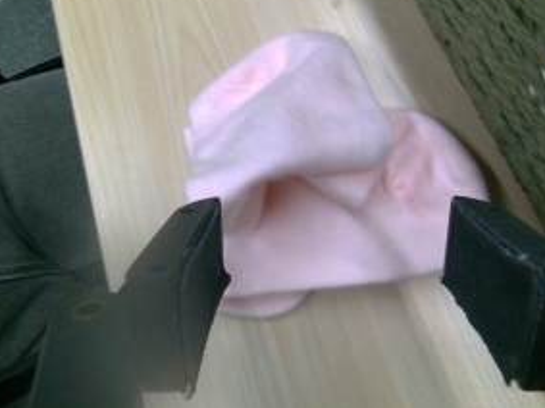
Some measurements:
Q1. how far away is the spot at pixel <249, 41> from the camera in this shot
I need it in centimetres. Round it.
A1. The spot at pixel <249, 41> sits about 21 centimetres away.

Q2. how far away is the spot at pixel <181, 222> from the camera in this shot
I need it in centimetres. Round it.
A2. The spot at pixel <181, 222> sits about 9 centimetres away.

Q3. how far away is the spot at pixel <176, 276> from the camera in this shot
I need it in centimetres. Round it.
A3. The spot at pixel <176, 276> sits about 7 centimetres away.

Q4. how far away is the spot at pixel <470, 54> from the camera in this shot
I need it in centimetres. Round it.
A4. The spot at pixel <470, 54> sits about 16 centimetres away.

Q5. how far away is the spot at pixel <147, 76> from the camera in this shot
I need it in centimetres. Round it.
A5. The spot at pixel <147, 76> sits about 22 centimetres away.

Q6. how far away is the spot at pixel <476, 397> from the camera in this shot
I need it in centimetres. Round it.
A6. The spot at pixel <476, 397> sits about 15 centimetres away.

